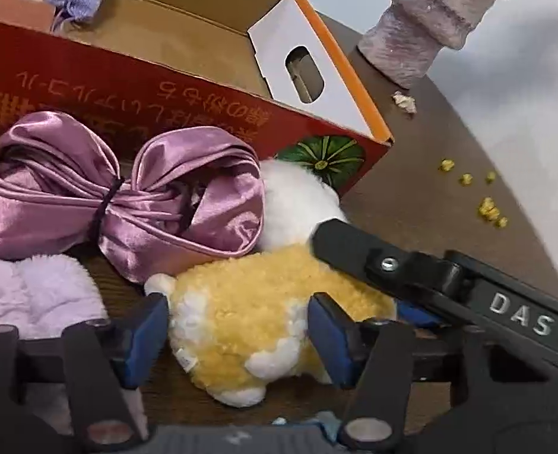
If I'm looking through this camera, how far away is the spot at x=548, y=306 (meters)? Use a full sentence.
The depth of the spot at x=548, y=306 is 0.109 m.
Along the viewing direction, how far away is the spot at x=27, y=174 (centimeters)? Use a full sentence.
In camera coordinates, the spot at x=27, y=174 has a depth of 14.8 cm.
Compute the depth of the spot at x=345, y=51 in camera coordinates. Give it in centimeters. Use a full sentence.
The spot at x=345, y=51 is at a depth of 56.9 cm.
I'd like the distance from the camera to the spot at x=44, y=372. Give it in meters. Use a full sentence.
Looking through the camera, the spot at x=44, y=372 is about 0.085 m away.
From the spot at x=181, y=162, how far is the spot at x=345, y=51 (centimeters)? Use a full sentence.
The real-world distance between the spot at x=181, y=162 and the spot at x=345, y=51 is approximately 47.3 cm.
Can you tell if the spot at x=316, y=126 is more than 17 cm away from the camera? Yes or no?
yes
